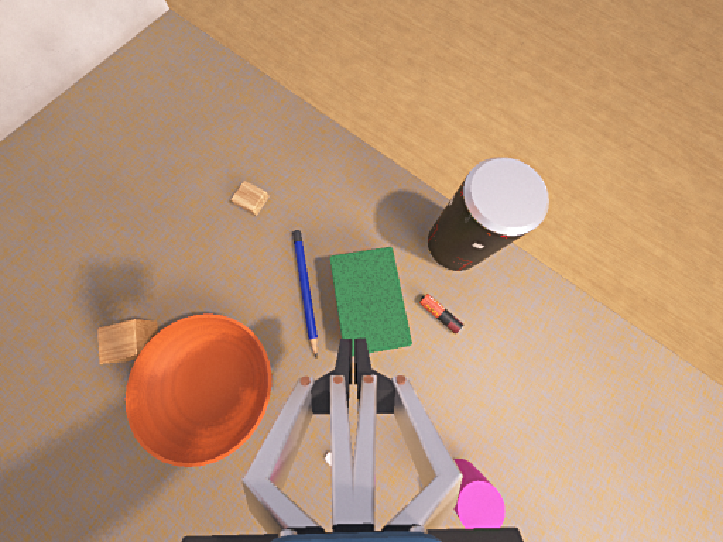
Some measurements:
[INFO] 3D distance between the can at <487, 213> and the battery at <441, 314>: 126 millimeters
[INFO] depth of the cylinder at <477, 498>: 234 millimeters
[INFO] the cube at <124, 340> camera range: 270 millimeters
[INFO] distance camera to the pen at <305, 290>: 309 millimeters
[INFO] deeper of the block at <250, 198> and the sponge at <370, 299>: the block
